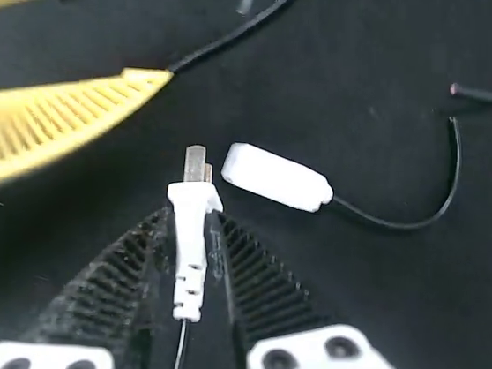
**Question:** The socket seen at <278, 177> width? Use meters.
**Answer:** 0.02 m

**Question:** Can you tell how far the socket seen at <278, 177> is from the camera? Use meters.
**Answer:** 0.19 m

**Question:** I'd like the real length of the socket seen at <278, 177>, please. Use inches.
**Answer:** 2 in

